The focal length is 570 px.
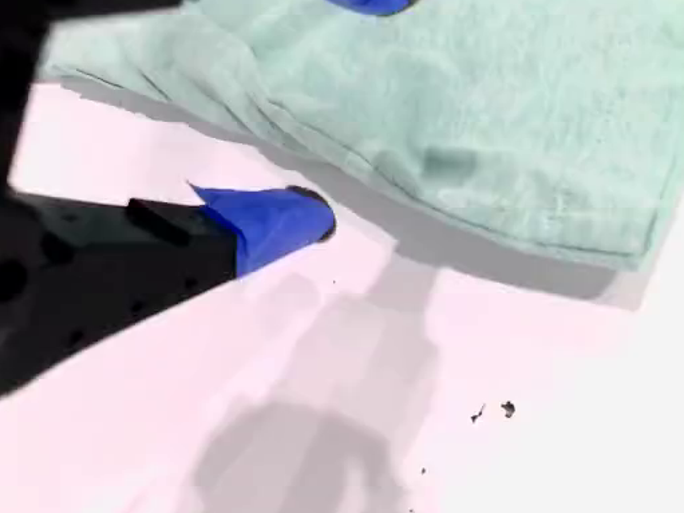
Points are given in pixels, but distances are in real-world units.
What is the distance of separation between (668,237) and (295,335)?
0.098m

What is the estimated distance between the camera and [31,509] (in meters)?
0.191

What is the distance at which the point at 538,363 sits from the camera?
0.414ft

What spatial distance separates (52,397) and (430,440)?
135 mm

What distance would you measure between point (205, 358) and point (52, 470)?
0.063 meters

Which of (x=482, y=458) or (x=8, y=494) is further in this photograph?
(x=8, y=494)

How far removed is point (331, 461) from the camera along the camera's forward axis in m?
0.144

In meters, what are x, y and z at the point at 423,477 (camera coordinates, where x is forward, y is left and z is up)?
(0.131, -0.019, -0.054)

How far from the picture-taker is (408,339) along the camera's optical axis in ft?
0.474

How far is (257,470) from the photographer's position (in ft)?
0.507

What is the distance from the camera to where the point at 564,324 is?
0.126 m

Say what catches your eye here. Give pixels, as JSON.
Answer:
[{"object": "t-shirt", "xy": [548, 75]}]

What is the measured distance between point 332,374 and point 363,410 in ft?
0.045

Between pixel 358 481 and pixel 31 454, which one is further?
pixel 31 454

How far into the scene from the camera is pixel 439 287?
5.74 inches

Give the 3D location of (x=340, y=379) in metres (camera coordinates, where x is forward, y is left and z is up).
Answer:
(0.151, 0.000, -0.035)

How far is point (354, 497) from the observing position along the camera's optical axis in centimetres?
13.8
